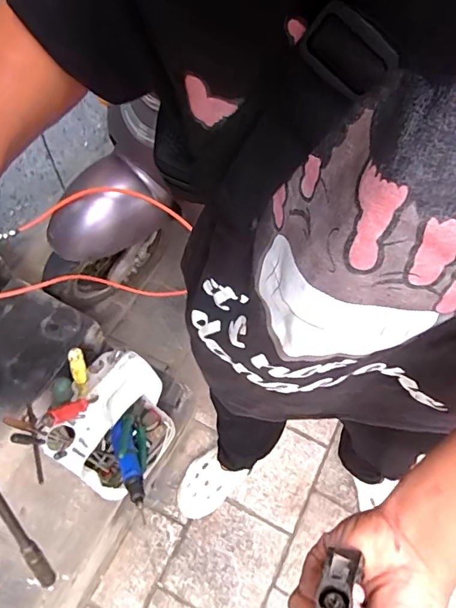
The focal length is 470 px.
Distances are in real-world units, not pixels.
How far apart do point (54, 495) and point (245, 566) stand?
19.35 inches

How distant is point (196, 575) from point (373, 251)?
1.15 meters

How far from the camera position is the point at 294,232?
294mm

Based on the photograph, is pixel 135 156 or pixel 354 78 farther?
pixel 135 156

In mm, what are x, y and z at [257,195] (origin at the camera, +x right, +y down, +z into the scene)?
(18, -66, 285)

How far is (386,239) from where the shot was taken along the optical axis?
8.89 inches

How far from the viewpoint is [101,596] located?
1.11 m

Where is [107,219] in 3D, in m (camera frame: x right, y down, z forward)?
(-0.296, -0.206, 1.151)

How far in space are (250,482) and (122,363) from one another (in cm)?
57.9

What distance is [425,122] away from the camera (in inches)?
7.24

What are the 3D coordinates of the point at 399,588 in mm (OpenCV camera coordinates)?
(118, 196, 324)

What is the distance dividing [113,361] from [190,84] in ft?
2.44

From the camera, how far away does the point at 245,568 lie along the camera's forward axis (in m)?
1.15

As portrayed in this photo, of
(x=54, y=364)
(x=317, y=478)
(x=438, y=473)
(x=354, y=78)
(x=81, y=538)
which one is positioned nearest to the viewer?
(x=354, y=78)

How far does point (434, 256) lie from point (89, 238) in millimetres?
1055

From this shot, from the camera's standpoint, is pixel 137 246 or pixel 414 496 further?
pixel 137 246

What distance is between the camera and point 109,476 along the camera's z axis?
1.04 metres

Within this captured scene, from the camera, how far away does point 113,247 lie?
48.63 inches

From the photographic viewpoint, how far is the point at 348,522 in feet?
1.18

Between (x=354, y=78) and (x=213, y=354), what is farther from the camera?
(x=213, y=354)

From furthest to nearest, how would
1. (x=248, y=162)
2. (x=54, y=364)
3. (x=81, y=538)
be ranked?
(x=54, y=364)
(x=81, y=538)
(x=248, y=162)

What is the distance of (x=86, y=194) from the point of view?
1108mm

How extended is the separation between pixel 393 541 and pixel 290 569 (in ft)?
3.08
